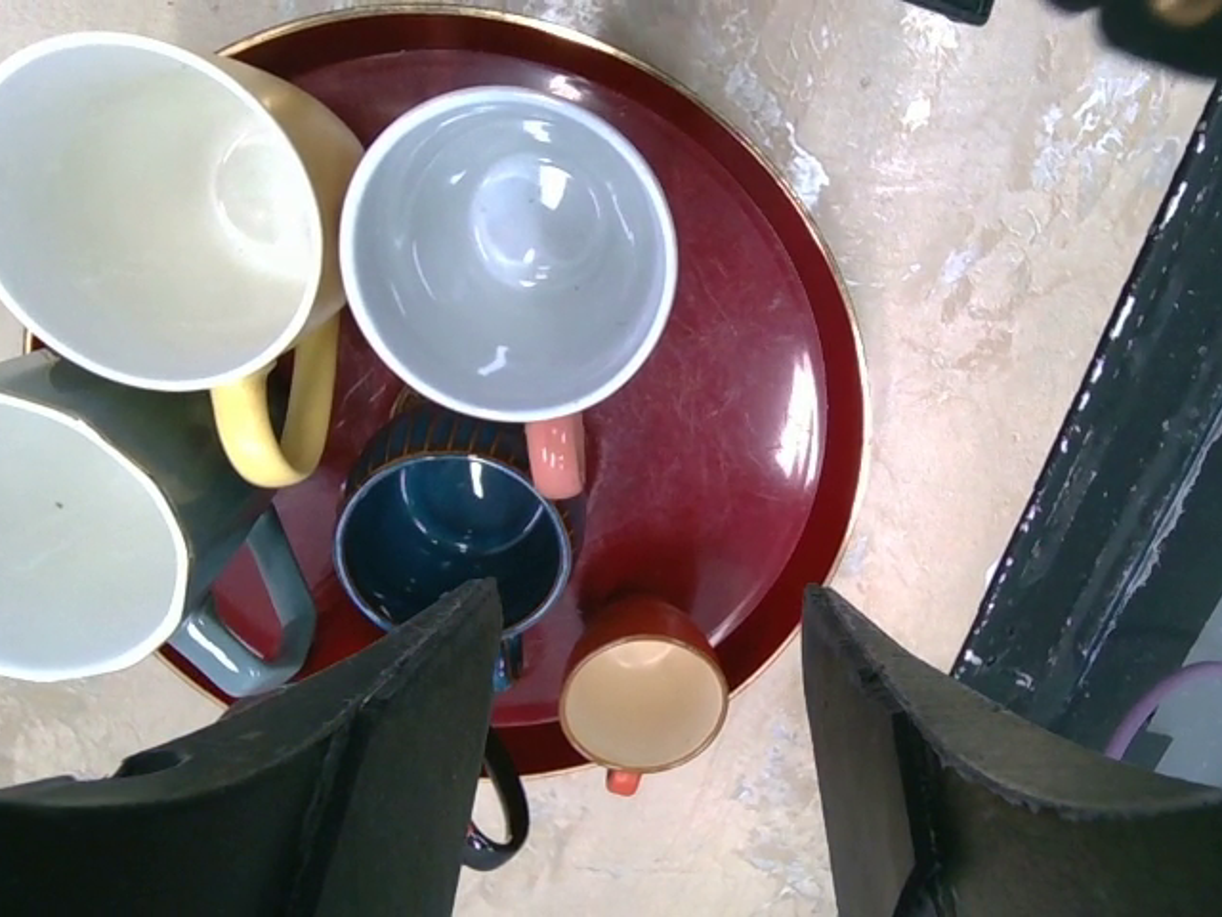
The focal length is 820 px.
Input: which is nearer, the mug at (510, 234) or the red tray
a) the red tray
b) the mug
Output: b
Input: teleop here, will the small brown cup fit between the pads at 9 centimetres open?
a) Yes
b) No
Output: a
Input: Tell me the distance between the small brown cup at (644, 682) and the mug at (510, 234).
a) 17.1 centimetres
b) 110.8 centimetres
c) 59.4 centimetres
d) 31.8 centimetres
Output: a
